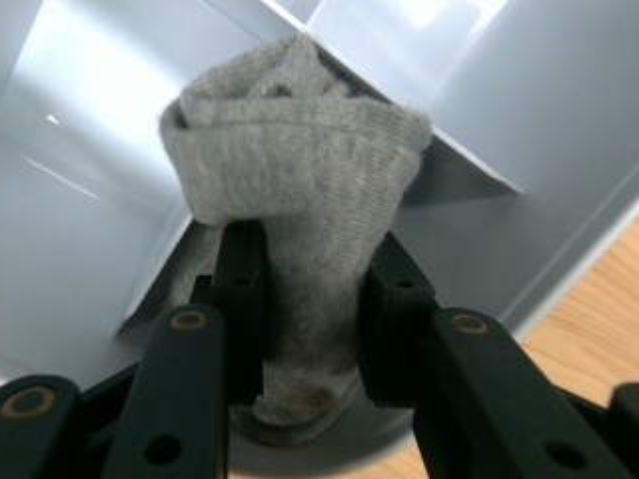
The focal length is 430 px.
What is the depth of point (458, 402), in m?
0.059
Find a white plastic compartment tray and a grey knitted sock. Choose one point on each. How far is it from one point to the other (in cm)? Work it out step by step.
White plastic compartment tray: at (16, 214), depth ≈ 11.3 cm
Grey knitted sock: at (294, 154), depth ≈ 7.8 cm
Difference in the image plane ≈ 7.1 cm
Depth difference = 11.3 - 7.8 = 3.5 cm
Total distance = sqrt(difference in the image plane^2 + depth difference^2) = sqrt(7.1^2 + 3.5^2) = 7.9 cm
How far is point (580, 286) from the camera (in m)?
0.177
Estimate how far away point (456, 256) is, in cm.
10.6
